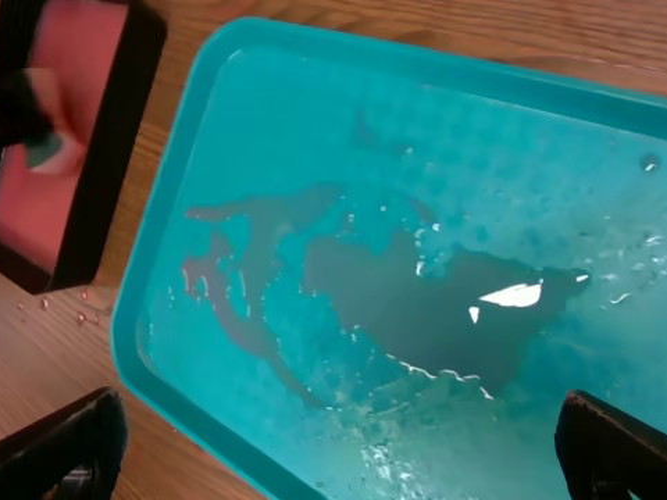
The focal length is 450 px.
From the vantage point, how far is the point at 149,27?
0.369 meters

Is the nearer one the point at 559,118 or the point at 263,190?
the point at 559,118

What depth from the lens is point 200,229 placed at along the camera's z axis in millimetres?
355

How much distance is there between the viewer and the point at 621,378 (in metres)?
0.227

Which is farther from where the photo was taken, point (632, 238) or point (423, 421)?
point (423, 421)

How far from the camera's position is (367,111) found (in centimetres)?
29.7

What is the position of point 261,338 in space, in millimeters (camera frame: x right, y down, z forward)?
(-51, 63, 324)

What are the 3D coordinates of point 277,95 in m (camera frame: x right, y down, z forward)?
(-0.041, -0.113, 0.330)

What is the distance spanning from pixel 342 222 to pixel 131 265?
7.29 inches

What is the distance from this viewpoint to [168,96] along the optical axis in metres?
0.382

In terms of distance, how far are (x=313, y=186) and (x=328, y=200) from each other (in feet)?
0.052

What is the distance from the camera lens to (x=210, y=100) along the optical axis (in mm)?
357

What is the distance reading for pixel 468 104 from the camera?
269 millimetres

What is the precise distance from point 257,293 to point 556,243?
19.9cm

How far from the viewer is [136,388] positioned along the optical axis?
1.177 feet

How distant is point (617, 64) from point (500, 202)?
0.094 m

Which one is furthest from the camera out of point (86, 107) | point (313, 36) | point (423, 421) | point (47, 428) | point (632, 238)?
point (86, 107)
